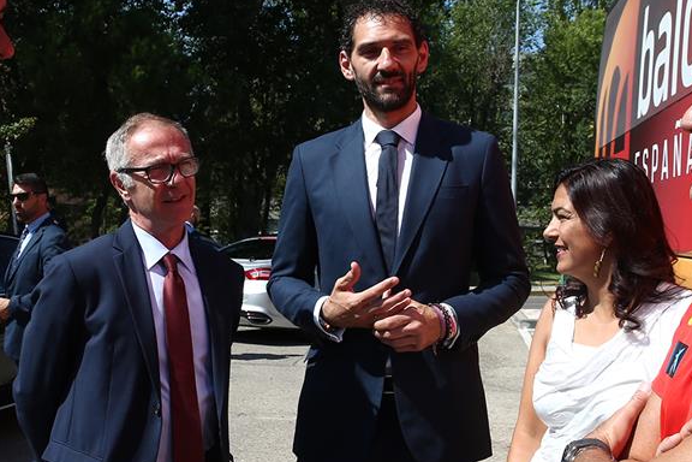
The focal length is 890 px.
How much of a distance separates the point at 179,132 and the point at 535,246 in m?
27.4

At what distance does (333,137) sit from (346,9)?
0.42 m

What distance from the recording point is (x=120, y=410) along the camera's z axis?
247 centimetres

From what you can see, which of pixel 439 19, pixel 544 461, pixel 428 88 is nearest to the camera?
pixel 544 461

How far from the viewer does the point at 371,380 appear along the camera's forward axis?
8.72 ft

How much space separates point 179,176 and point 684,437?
1.74 metres

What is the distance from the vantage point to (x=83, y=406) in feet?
8.22

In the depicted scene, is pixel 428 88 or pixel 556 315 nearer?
pixel 556 315

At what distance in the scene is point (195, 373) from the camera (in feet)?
8.76

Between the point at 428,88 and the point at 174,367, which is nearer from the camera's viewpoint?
the point at 174,367

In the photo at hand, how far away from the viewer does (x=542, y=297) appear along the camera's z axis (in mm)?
19976

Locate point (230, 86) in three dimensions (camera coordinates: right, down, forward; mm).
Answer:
(-2766, -3430, 21096)

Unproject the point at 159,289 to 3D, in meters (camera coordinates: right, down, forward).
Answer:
(-0.57, 0.18, 2.68)

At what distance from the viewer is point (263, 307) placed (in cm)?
1264

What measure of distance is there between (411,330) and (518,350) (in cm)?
994

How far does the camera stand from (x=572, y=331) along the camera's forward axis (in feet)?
8.50

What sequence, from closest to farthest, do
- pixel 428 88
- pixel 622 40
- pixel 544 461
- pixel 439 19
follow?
1. pixel 544 461
2. pixel 622 40
3. pixel 428 88
4. pixel 439 19

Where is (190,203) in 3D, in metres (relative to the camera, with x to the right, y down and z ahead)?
(-0.49, -0.08, 2.77)

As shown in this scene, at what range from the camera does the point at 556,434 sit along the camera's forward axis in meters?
2.44

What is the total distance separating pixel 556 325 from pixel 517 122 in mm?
20907

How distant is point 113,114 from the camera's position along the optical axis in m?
17.5

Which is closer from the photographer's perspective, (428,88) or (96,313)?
(96,313)

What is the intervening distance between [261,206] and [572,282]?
25442 mm
